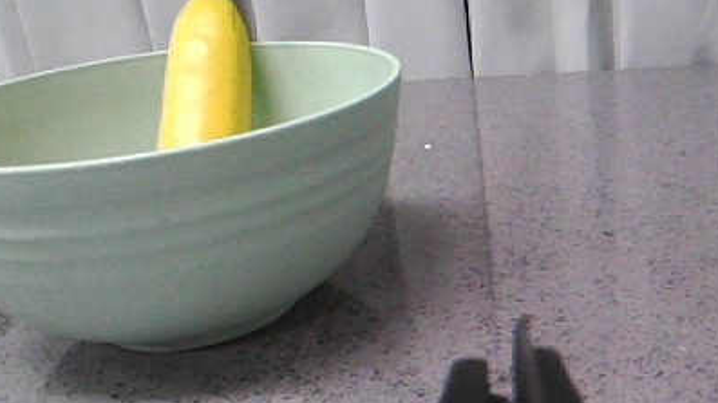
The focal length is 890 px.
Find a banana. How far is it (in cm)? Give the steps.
Location: (210, 56)
Endpoints: (167, 69), (250, 69)
Size in pixels = 250 − 167 = 83 px
True size ≈ 3.7 cm
Depth = focal length × true size ÷ size in pixels = 890 × 3.7 ÷ 83 = 39.7 cm
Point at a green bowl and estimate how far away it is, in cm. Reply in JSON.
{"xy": [102, 237], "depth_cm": 28.9}
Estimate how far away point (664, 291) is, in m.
0.374
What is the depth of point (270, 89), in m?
0.464
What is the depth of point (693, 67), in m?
0.755
